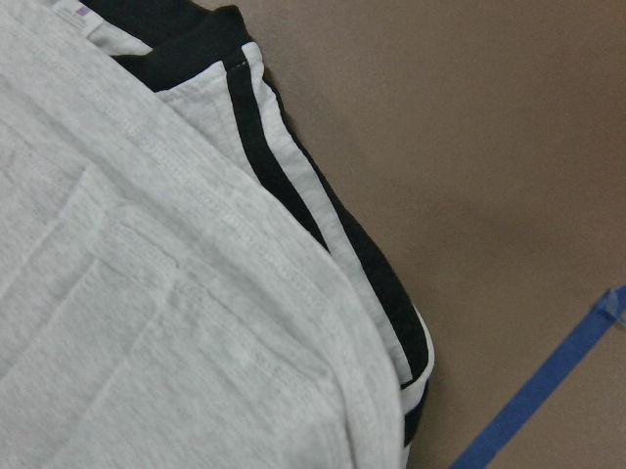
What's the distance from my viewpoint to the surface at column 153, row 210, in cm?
20.3 centimeters
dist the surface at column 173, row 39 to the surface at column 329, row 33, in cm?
7.4 centimeters
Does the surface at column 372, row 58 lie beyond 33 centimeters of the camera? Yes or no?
no
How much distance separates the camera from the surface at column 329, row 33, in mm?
208 millimeters
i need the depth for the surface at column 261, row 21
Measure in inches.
8.3 inches
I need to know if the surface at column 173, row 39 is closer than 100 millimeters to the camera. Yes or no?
no
